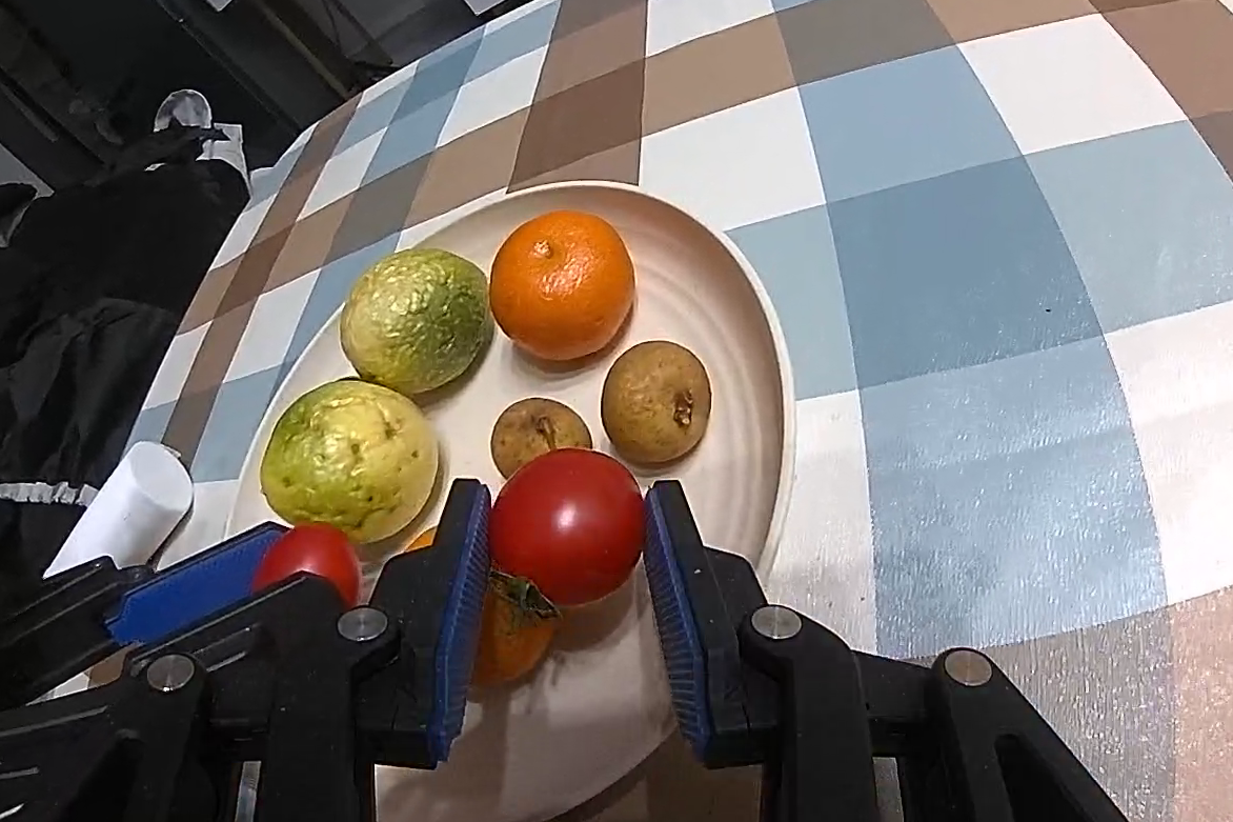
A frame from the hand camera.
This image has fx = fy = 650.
**How far should the jaws open to grab the orange at (561,285)?
[1] 9 mm
[2] 25 mm
[3] 44 mm
[4] 15 mm**
[3]

**For my depth test, please say which of the beige plate at (548,741) and the orange at (561,285) is the farther object.
[1] the orange
[2] the beige plate**
[1]

